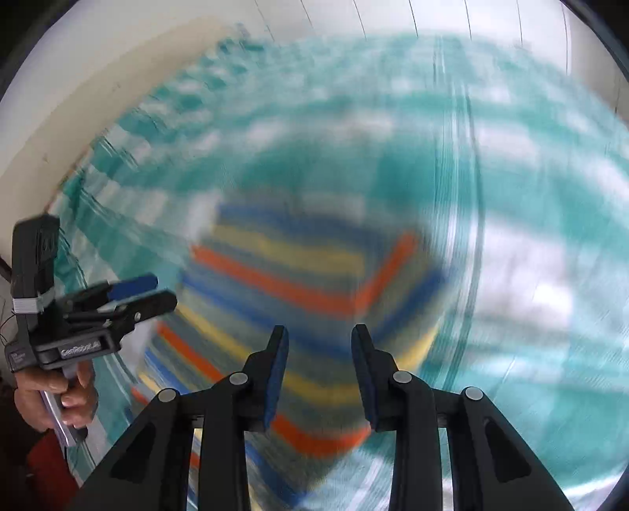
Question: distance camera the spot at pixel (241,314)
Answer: 184 mm.

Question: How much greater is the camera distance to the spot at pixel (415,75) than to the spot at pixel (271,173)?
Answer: 51 mm.

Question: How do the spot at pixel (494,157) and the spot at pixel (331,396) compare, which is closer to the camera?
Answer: The spot at pixel (331,396).

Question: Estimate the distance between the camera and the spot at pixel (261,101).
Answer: 454 mm.

